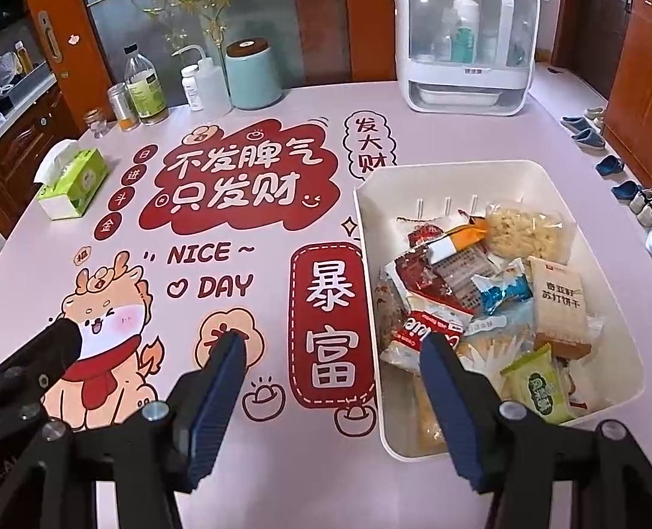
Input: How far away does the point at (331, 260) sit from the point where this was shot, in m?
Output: 0.450 m
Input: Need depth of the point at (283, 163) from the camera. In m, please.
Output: 0.581 m
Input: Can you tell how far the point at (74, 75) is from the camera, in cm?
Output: 69.8 cm
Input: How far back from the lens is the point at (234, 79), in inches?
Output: 26.0 in
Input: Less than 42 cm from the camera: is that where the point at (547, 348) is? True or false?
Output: true
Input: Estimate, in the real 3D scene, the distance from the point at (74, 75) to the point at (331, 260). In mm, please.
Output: 863 mm
